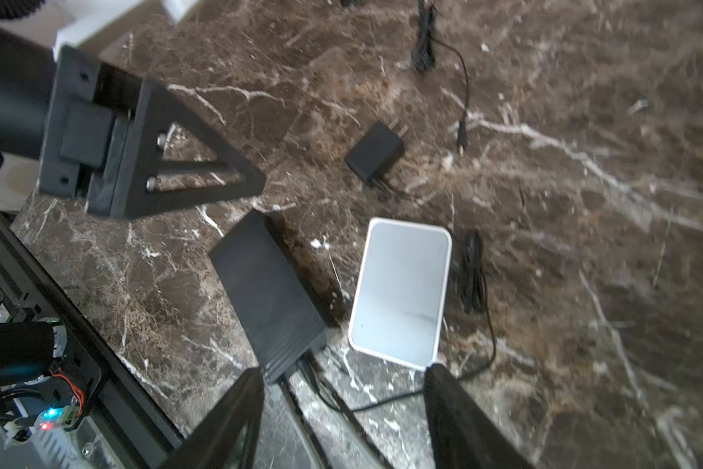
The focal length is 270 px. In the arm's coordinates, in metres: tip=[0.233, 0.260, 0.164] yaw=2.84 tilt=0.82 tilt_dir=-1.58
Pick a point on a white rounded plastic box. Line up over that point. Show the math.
White rounded plastic box: at (402, 288)
Spot straight below the gripper: (390, 346)
Error right in the image ≈ 0.011 m
Error up in the image ≈ 0.041 m
Image right, in the arm's axes = (cos(yaw), sin(yaw)) = (cos(2.84), sin(2.84)) = (-0.955, 0.297)
Image up, in the arm's axes = (-sin(yaw), cos(yaw)) = (-0.297, -0.955)
Move = error right · image right + error up · image up = 0.011 · (-0.955, 0.297) + 0.041 · (-0.297, -0.955) = (-0.023, -0.036) m
Target = tip + move = (0.233, 0.260) + (-0.023, -0.036) = (0.210, 0.224) m
Distance to move = √((-0.023)² + (-0.036)²) = 0.043 m
Already lined up (within 0.02 m)? 0.043 ≥ 0.02, so no
